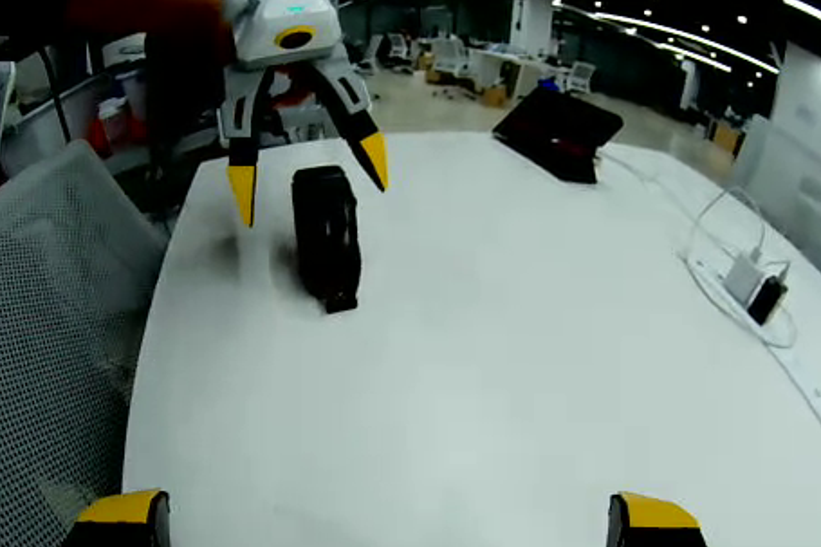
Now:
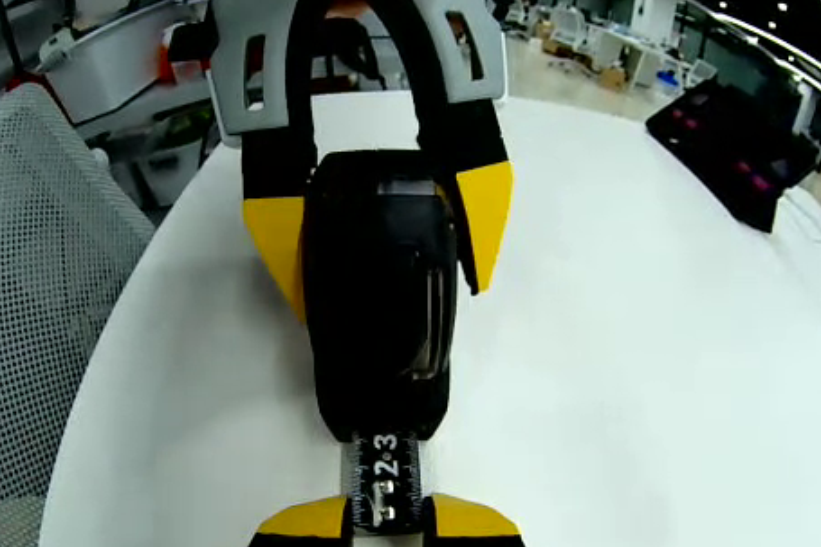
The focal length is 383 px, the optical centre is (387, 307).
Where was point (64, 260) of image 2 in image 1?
[108, 259]
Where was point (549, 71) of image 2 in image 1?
[433, 100]
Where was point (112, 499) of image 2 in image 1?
[190, 358]
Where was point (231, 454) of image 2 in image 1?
[261, 316]
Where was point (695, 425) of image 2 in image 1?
[513, 273]
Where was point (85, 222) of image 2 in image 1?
[118, 236]
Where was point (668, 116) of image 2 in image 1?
[511, 121]
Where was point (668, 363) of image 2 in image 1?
[491, 250]
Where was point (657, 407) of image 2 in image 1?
[485, 267]
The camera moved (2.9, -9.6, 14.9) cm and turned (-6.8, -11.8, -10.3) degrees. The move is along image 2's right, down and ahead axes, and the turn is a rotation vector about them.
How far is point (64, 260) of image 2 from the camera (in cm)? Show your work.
In image 1: (108, 259)
Lens distortion: too large to triangulate
Depth ≈ 19.1 cm
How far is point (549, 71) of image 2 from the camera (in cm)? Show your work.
In image 1: (433, 100)
Lens distortion: too large to triangulate
Depth ≈ 279.2 cm
